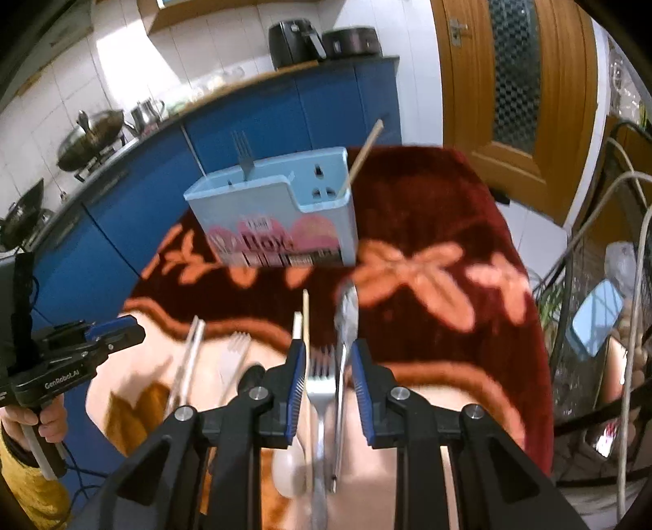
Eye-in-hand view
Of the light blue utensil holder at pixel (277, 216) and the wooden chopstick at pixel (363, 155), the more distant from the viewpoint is the light blue utensil holder.
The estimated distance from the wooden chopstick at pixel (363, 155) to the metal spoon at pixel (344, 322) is 6.1 inches.
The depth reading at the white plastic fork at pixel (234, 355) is 8.9 inches.
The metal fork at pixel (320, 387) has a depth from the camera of 7.5 inches.
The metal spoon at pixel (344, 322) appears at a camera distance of 8.9 inches.
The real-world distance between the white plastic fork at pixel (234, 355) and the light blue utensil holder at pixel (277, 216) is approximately 5.7 inches.
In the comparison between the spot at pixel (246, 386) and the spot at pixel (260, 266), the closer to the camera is the spot at pixel (246, 386).
